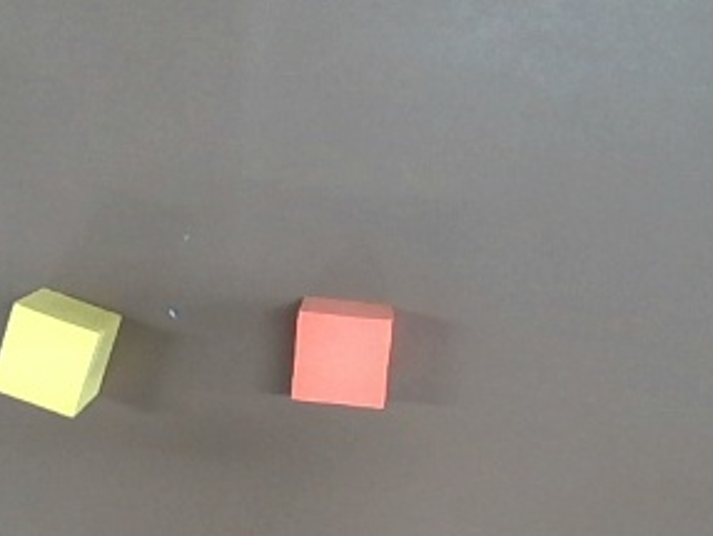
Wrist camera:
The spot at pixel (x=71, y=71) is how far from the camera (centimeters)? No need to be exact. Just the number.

66

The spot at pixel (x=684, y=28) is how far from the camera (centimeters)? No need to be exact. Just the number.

65

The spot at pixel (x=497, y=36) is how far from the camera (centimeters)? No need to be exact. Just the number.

65

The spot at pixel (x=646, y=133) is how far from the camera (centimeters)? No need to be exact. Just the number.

66

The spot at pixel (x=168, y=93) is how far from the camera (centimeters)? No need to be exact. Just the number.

66

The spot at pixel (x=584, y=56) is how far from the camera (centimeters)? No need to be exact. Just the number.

65

